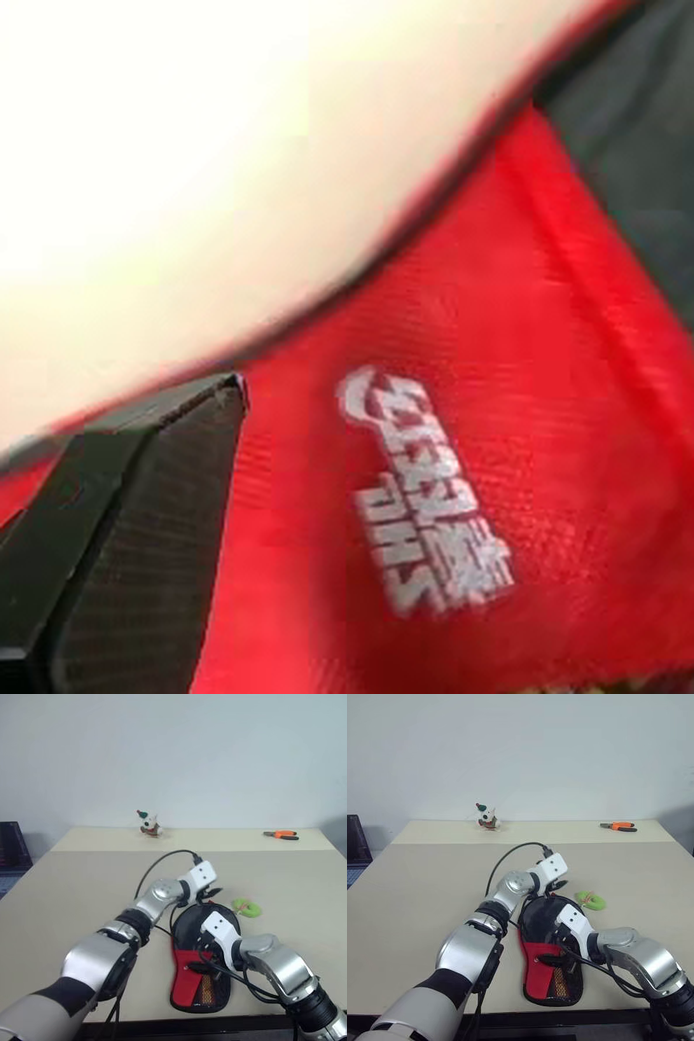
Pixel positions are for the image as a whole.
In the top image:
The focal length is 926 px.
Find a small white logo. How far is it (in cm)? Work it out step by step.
Position in the image: (424, 521)
Edge pixels: (384, 371), (458, 608)
Apparent span = sqrt((458 - 384)^2 + (608 - 371)^2) = 248 px
Actual span: about 3.7 cm
Distance from the camera = focal length * actual span / apparent span = 926 * 3.7 / 248 = 13.8 cm
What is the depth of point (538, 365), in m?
0.140
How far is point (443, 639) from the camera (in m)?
0.122
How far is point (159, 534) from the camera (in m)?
0.077
